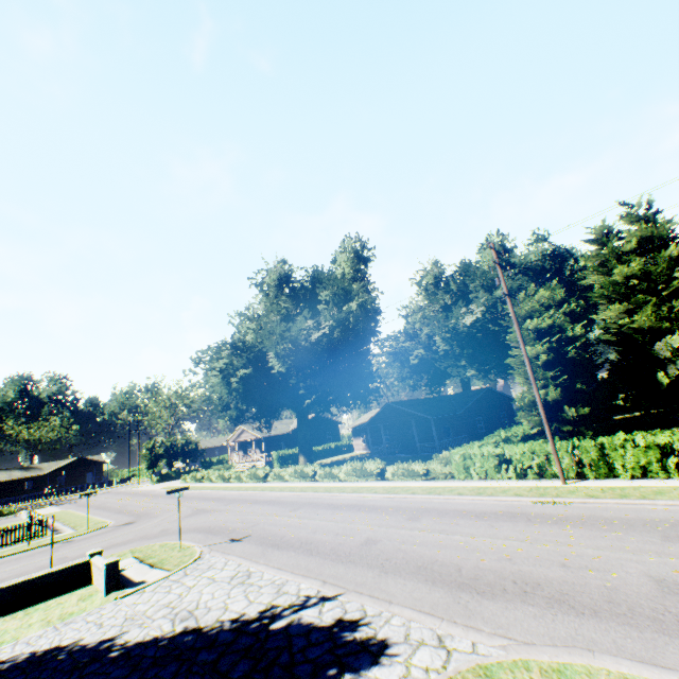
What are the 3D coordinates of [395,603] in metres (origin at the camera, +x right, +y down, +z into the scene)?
(1.27, 6.03, 7.76)

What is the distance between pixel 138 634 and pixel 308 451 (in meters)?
28.9

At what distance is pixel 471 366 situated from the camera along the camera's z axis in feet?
157

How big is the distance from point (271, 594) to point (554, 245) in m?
74.3

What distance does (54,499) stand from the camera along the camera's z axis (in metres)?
56.3

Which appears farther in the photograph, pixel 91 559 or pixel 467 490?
pixel 467 490

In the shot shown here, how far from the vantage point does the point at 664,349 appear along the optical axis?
37.4 metres

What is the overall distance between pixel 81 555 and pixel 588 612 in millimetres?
21175

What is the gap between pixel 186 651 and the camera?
23.7 ft

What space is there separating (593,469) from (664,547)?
7.18 metres

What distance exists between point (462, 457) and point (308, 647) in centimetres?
1622

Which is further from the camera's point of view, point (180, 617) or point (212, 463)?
point (212, 463)

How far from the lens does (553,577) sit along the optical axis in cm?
774

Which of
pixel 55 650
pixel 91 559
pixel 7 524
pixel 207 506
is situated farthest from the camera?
pixel 7 524

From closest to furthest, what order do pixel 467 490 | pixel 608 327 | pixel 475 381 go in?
pixel 467 490
pixel 608 327
pixel 475 381

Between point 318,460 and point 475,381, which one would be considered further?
point 475,381

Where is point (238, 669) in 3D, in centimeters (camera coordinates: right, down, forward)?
(-190, 621, 638)

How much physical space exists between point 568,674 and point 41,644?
38.7 ft

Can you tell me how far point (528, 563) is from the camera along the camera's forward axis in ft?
28.1

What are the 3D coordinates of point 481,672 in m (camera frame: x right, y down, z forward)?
(2.19, 5.15, 5.25)

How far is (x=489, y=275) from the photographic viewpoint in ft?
156

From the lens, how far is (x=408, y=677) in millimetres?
5449

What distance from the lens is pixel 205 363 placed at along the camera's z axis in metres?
35.8
